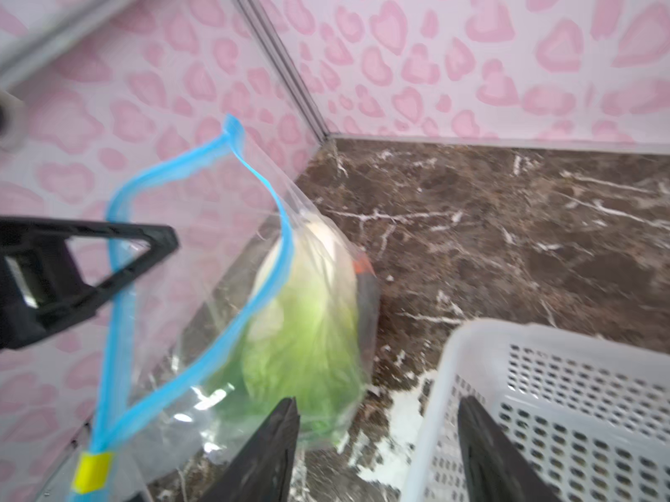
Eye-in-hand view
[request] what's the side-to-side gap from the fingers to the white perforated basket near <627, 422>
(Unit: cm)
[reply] Right: 21.2 centimeters.
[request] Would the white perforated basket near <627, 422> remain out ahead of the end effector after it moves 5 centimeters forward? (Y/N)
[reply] Y.
